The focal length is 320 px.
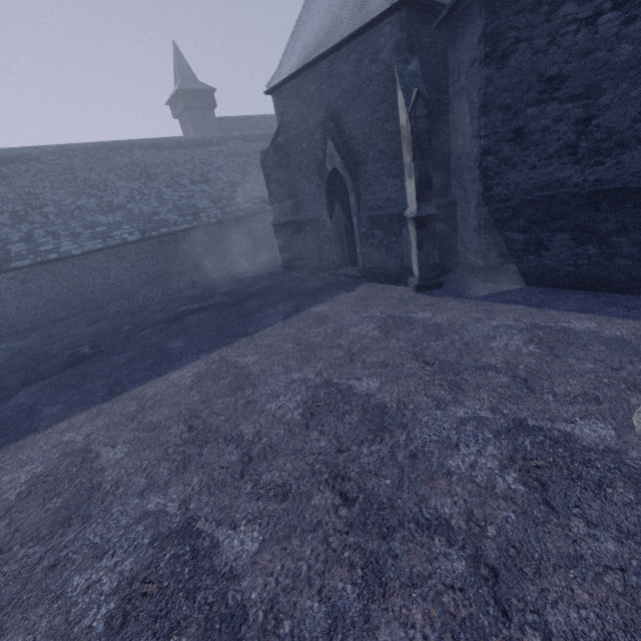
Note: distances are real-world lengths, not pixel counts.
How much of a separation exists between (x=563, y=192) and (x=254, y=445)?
8.85 m

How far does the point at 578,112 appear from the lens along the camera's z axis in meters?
6.91

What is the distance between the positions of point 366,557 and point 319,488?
1.04 metres

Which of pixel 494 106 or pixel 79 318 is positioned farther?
pixel 79 318

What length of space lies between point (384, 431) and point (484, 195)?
752cm

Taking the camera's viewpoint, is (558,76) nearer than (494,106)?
Yes

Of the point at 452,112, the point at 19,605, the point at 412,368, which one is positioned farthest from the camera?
the point at 452,112

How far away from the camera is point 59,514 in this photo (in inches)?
183

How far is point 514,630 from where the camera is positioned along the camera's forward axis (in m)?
2.63

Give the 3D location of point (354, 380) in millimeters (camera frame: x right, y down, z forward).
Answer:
(669, 1188, 6387)

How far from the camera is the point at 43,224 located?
16.8 m

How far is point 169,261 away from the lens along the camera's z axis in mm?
19469

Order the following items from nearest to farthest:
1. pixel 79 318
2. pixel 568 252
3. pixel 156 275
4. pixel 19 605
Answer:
pixel 19 605, pixel 568 252, pixel 79 318, pixel 156 275

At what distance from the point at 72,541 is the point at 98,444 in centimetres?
212

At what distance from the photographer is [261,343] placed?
888cm

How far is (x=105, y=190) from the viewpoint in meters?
19.2

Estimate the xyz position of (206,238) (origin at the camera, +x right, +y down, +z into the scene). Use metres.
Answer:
(-7.29, -5.23, 20.55)

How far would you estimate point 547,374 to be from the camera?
5469mm

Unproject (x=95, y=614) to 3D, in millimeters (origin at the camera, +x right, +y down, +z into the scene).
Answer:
(-2340, 3060, 3336)

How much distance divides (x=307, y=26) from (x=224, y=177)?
13374 mm

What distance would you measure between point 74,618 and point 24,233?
19.4 m

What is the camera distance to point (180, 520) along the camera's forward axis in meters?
4.18

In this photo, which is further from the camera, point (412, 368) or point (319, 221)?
point (319, 221)
